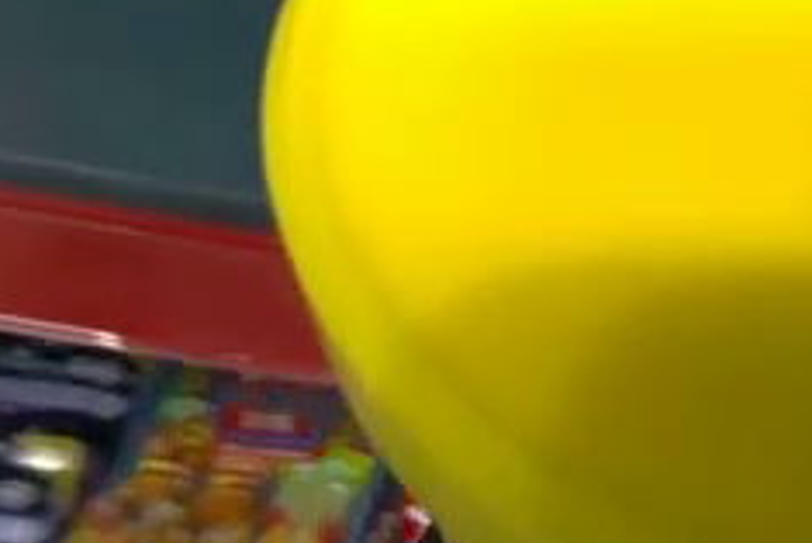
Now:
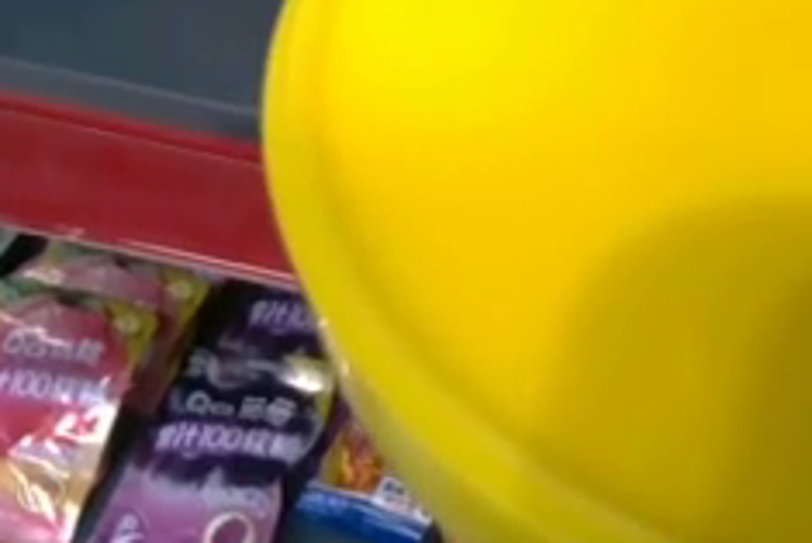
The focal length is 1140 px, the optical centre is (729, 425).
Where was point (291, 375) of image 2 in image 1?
[25, 455]
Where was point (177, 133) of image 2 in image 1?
out of view
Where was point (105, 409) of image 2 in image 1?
out of view
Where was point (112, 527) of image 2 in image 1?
out of view
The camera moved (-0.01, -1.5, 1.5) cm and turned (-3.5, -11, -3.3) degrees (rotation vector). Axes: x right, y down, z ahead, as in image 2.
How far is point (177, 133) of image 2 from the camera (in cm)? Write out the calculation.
Match in image 1: out of view, so can't triangulate
Depth by eye ≈ 30.8 cm
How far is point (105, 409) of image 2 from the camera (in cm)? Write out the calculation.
Match in image 1: out of view, so can't triangulate
Depth by eye ≈ 71.1 cm
